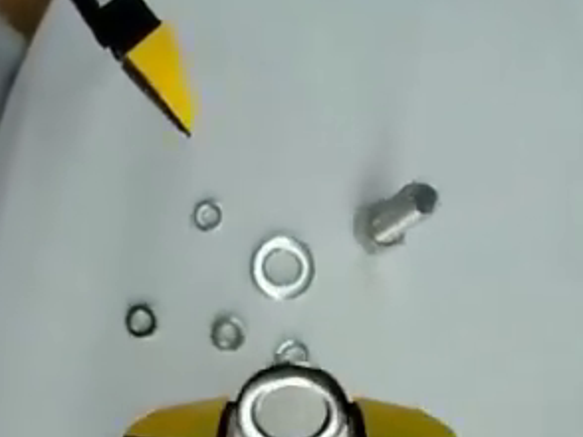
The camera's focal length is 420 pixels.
> Looking at the round silver large washer at <278, 245>, how wide is it? Use centimeters.
3 cm.
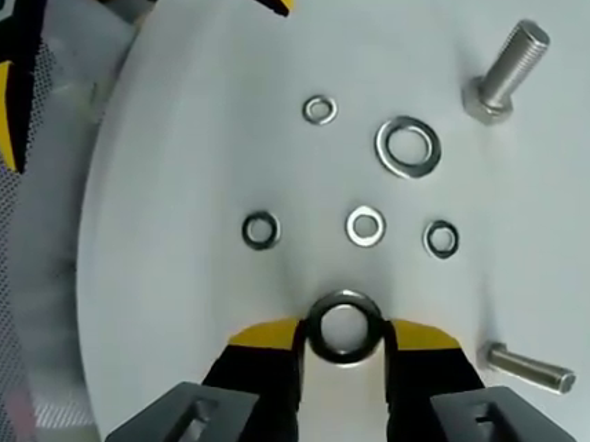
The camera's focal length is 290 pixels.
> Looking at the small washer at <258, 216>, how wide is it? Use centimeters.
2 cm.
